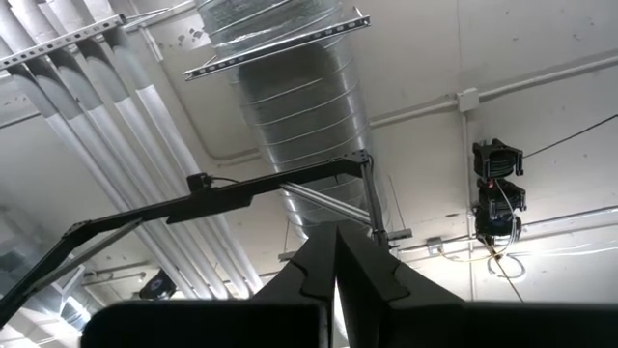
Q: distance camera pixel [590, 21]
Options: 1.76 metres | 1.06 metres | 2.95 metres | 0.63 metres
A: 1.76 metres
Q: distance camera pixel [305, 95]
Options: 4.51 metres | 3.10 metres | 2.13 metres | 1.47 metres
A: 1.47 metres
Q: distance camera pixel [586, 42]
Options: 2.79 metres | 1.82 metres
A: 1.82 metres
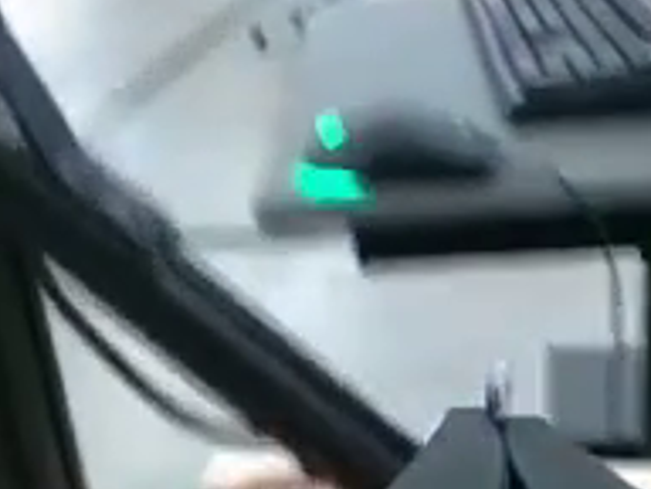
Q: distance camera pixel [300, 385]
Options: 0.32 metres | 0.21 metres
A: 0.32 metres
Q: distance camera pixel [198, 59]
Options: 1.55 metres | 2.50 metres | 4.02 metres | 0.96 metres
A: 4.02 metres
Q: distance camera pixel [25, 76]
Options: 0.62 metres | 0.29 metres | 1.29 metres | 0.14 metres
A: 0.29 metres
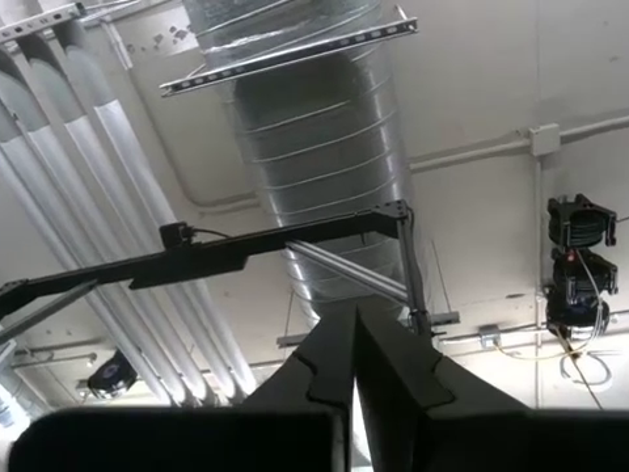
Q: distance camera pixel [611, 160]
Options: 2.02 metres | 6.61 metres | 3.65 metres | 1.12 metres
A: 2.02 metres
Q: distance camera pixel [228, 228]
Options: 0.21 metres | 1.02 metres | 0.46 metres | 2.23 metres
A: 2.23 metres
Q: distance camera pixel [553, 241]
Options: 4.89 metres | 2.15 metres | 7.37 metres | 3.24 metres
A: 2.15 metres
